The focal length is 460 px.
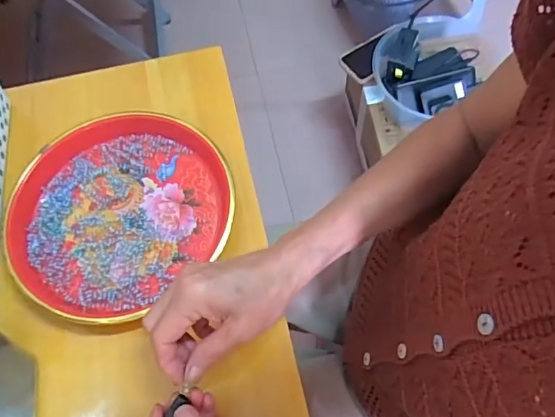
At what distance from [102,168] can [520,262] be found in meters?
0.407

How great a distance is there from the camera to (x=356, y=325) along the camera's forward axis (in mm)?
469

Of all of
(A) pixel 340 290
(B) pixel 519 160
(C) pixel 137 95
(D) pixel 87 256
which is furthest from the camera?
(C) pixel 137 95

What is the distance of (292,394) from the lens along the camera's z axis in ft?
1.361

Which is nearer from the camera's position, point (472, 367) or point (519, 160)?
point (519, 160)

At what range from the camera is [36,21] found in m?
1.208

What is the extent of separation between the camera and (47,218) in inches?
18.26

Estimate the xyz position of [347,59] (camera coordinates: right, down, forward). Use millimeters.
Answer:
(149, -315, 982)

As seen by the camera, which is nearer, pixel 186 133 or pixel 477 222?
pixel 477 222

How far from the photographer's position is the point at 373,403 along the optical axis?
426 millimetres

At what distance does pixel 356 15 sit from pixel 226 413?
1193 mm

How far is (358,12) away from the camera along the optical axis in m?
1.312

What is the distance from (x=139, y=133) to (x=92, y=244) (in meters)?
0.132

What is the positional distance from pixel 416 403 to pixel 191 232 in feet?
0.824

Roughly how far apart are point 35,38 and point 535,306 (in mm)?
1399

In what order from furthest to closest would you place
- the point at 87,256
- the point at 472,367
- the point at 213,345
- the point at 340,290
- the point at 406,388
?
1. the point at 340,290
2. the point at 87,256
3. the point at 406,388
4. the point at 213,345
5. the point at 472,367

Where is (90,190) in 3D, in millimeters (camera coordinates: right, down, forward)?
(-196, -19, 481)

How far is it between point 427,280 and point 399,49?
2.186ft

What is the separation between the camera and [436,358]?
32.3 centimetres

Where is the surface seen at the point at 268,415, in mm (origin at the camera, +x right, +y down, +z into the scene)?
(-8, 183, 408)

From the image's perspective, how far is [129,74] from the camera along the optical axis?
565 millimetres

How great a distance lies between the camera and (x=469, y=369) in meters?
0.282

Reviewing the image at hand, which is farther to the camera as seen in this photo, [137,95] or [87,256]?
[137,95]
